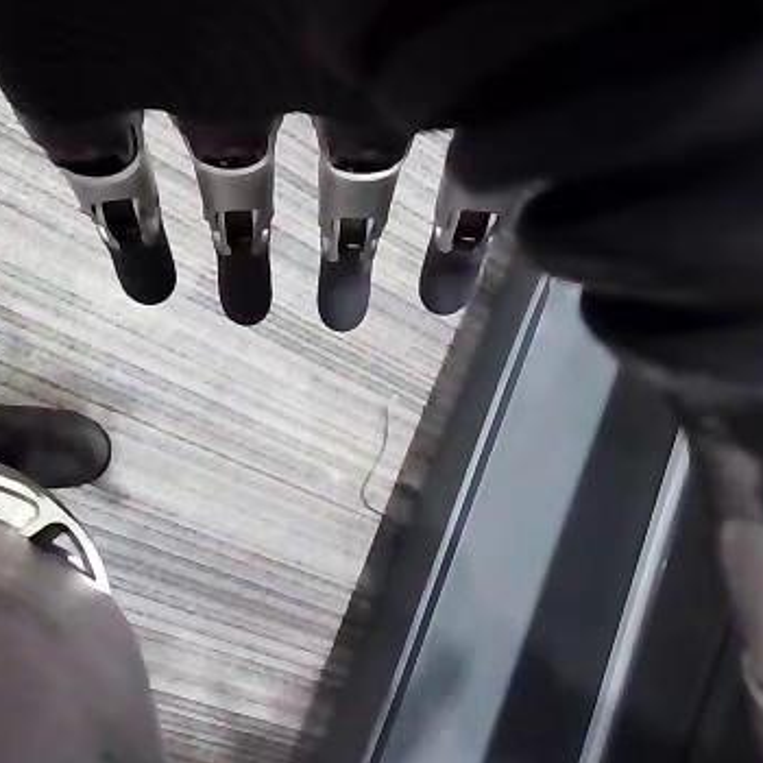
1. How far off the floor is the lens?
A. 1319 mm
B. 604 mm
B. 604 mm
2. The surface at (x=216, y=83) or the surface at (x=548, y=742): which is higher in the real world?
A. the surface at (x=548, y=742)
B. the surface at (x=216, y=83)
B. the surface at (x=216, y=83)
